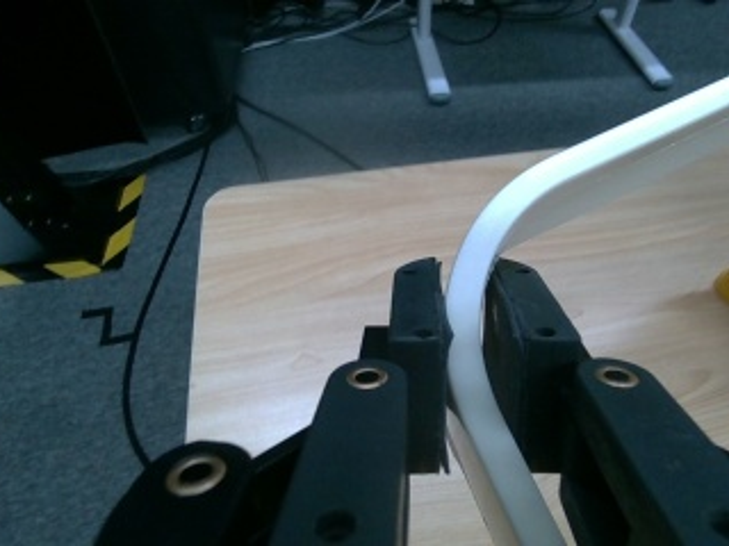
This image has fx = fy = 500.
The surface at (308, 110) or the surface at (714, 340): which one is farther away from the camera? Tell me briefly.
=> That would be the surface at (308, 110).
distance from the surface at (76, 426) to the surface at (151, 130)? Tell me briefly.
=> It's about 846 millimetres.
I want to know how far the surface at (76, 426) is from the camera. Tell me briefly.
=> 977 millimetres, roughly.
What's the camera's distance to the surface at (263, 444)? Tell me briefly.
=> 308 millimetres.
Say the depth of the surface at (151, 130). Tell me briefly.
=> 1460 millimetres.
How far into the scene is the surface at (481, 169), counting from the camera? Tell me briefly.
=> About 440 millimetres from the camera.
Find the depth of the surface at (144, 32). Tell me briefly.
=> About 1237 millimetres.
